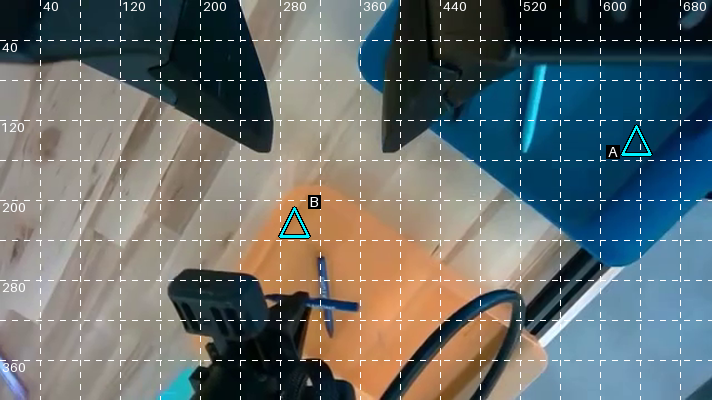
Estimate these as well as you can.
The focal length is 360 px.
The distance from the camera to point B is 349 mm.
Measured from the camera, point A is 305 mm away.
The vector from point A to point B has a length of 311 mm.
